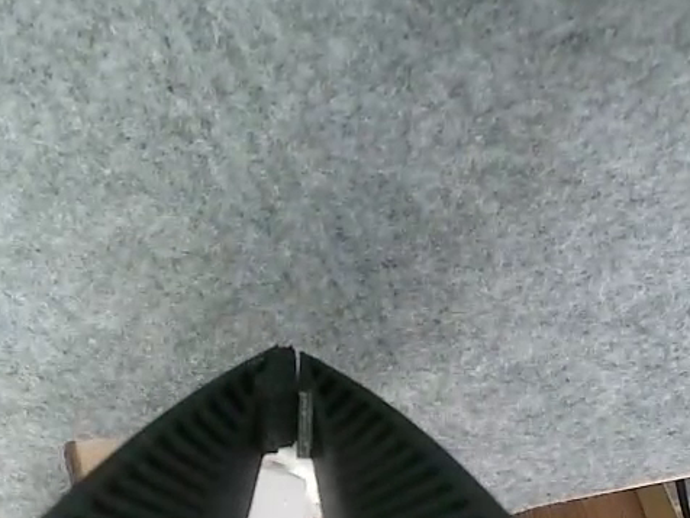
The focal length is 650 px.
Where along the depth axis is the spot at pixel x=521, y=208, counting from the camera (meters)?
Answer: Looks like 0.189 meters.
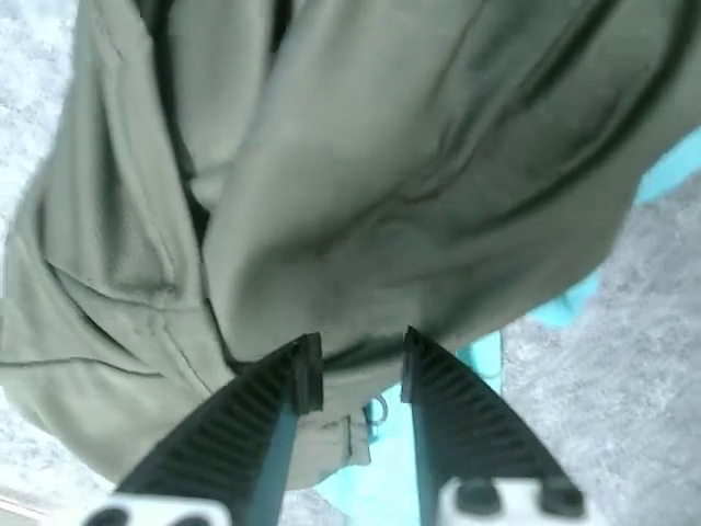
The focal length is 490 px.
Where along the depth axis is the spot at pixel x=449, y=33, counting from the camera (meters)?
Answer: Looks like 0.100 meters.
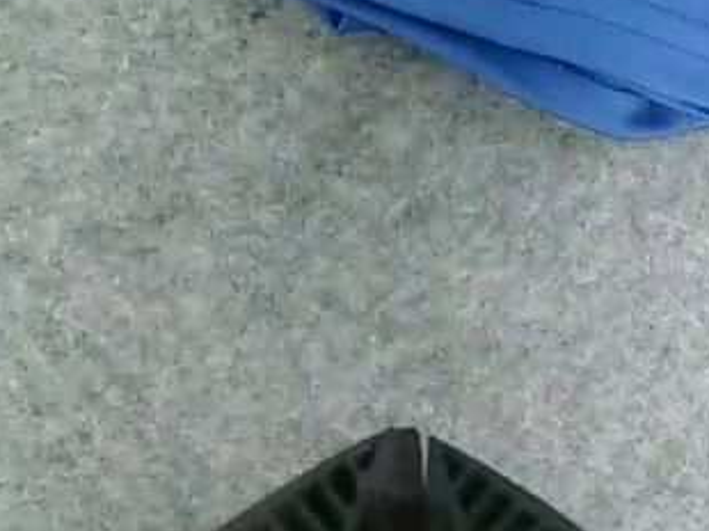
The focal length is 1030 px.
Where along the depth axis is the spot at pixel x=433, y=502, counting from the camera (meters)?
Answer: Looks like 0.120 meters.
